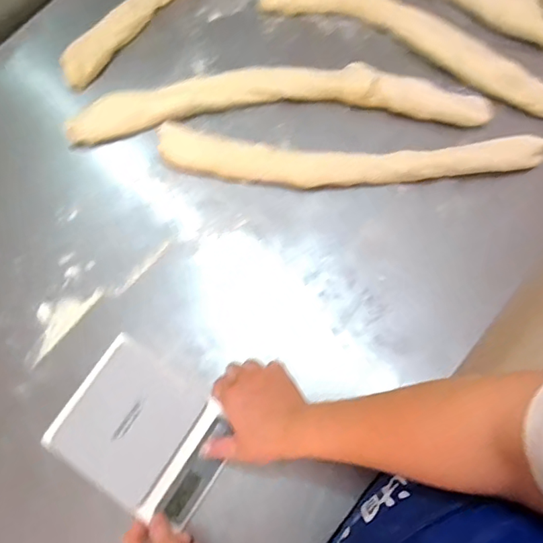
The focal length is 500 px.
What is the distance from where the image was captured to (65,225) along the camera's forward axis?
66.4cm

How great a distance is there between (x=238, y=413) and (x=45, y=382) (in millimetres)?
259

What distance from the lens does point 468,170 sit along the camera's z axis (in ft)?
2.13

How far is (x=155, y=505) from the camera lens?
54.1 centimetres

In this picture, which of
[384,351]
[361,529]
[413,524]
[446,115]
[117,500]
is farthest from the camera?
[446,115]

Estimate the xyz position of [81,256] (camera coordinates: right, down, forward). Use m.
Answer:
(-0.248, -0.020, 0.657)

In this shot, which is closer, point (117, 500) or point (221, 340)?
point (117, 500)

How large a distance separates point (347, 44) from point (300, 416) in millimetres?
538

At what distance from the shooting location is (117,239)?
664mm

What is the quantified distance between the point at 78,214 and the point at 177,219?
0.13 m

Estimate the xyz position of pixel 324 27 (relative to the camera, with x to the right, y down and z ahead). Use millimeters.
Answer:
(77, -352, 726)

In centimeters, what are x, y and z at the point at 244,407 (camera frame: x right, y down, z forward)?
(-2.8, 13.9, 51.5)

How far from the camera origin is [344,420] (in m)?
0.46

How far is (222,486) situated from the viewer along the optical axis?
56.7 cm

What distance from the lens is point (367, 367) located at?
1.960ft

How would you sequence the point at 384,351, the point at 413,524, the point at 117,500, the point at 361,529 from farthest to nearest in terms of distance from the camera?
1. the point at 384,351
2. the point at 117,500
3. the point at 361,529
4. the point at 413,524

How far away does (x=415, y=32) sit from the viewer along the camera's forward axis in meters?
0.71

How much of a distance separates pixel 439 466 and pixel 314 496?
20.9 centimetres

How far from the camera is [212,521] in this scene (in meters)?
0.56

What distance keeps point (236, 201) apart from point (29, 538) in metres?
0.46

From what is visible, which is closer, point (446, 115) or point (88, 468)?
point (88, 468)

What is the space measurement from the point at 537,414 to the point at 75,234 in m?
0.57

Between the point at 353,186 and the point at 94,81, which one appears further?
the point at 94,81
